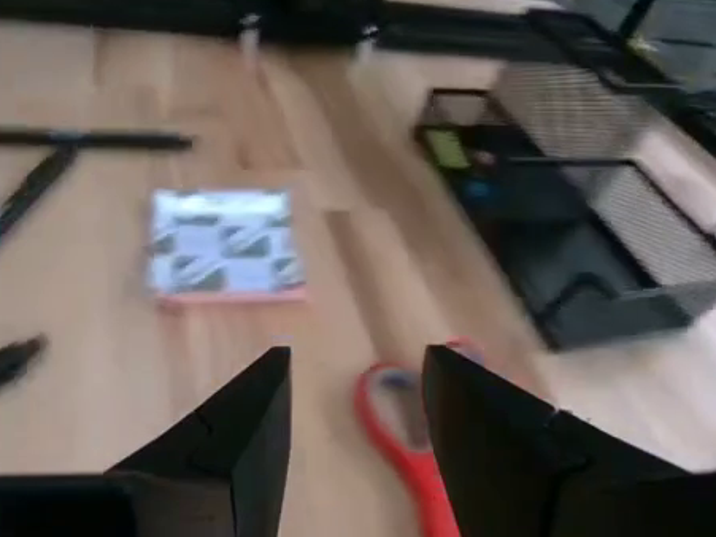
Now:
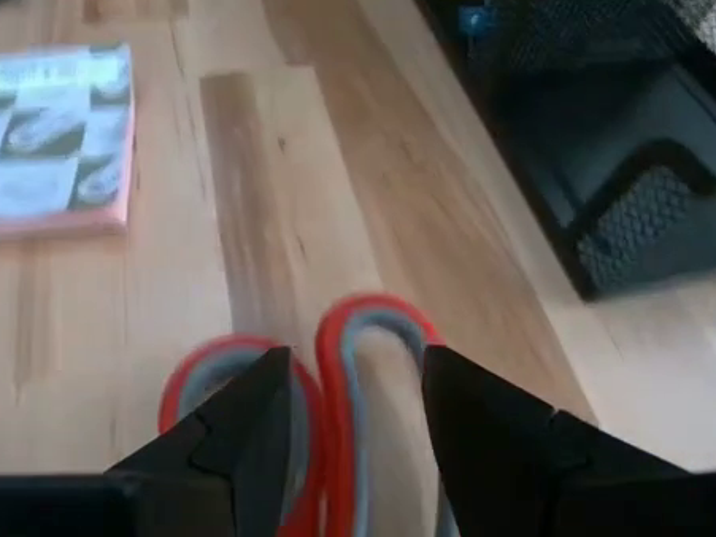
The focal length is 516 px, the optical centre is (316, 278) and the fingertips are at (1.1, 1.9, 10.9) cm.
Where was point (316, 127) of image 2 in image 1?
[397, 248]
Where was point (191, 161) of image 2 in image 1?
[330, 263]
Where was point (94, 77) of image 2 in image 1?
[267, 207]
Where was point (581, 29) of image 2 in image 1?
[533, 199]
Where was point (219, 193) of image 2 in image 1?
[352, 284]
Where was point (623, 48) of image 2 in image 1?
[555, 210]
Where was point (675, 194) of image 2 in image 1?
[595, 298]
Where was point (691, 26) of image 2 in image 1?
[590, 201]
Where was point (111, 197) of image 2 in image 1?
[299, 283]
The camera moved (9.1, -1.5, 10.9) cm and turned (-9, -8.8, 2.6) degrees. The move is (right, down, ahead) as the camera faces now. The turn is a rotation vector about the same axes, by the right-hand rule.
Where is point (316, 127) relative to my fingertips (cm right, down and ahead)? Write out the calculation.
In image 1: (397, 248)
Lens distortion: small
Corrected for the turn = (397, 248) rotated by (9, 8.8, -2.6) degrees = (480, 157)
Disparity in x = 480 - 316 = 164 px
Pixels from centre = 480 - 316 = 164 px
Depth = (focal length × move right - pixels from centre × move ahead) / disparity = (516 × 9.1 - 164 × 10.9) / 164 = (4695.6 - 1787.6) / 164 = 2908 / 164 = 17.7 cm
Right of the camera = (x - centre x) × depth / focal length = (316 - 316) × 17.7 / 516 = 0.0 cm
Down from the camera = (y - centre y) × depth / focal length = (127 - 278) × 17.7 / 516 = -5.2 cm
From the fingertips = (right, down, depth) - fingertips = (0.0, -5.2, 17.7) - (1.1, 1.9, 10.9) = (-1.1, -7.1, 6.8) cm
Is that point where the fingertips would close? no
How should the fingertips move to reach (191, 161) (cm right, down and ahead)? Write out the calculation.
In image 1: (330, 263)
Lens distortion: small
Corrected for the turn = (330, 263) rotated by (9, 8.8, -2.6) degrees = (409, 177)
Disparity in x = 409 - 191 = 218 px
Pixels from centre = 409 - 316 = 93 px
Depth = (focal length × move right - pixels from centre × move ahead) / disparity = (516 × 9.1 - 93 × 10.9) / 218 = (4695.6 - 1013.7) / 218 = 3681.9 / 218 = 16.9 cm
Right of the camera = (x - centre x) × depth / focal length = (191 - 316) × 16.9 / 516 = -4.1 cm
Down from the camera = (y - centre y) × depth / focal length = (161 - 278) × 16.9 / 516 = -3.8 cm
From the fingertips = (right, down, depth) - fingertips = (-4.1, -3.8, 16.9) - (1.1, 1.9, 10.9) = (-5.2, -5.7, 6.0) cm
Is that point where the fingertips would close? no
